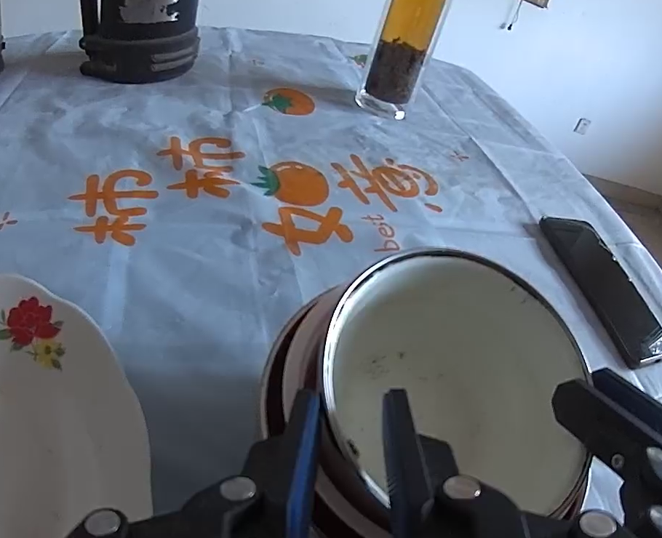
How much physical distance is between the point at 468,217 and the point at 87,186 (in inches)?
11.36

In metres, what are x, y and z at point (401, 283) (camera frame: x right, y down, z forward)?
(0.026, 0.005, 0.166)

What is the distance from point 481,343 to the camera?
0.17 m

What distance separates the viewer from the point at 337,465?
113mm

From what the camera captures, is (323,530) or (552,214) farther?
(552,214)

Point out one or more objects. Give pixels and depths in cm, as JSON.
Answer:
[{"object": "worktop", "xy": [191, 259], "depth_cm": 24.6}, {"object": "dark red bowl", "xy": [286, 376], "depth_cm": 13.1}, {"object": "white enamel bowl", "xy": [455, 368], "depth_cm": 17.5}]

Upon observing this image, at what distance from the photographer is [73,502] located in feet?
0.41

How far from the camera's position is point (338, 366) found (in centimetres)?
15.7

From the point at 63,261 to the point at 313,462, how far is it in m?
0.20

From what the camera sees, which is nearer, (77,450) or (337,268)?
(77,450)

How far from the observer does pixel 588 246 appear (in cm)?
35.3

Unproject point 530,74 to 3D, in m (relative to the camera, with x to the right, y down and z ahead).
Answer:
(0.957, -0.962, 1.864)

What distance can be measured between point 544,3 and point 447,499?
85.93 inches

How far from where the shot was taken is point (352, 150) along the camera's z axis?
37.7cm

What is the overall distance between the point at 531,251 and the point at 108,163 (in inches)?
13.18

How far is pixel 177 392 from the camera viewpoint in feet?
0.61

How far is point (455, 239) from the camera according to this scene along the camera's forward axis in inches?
12.57

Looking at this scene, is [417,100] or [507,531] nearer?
[507,531]
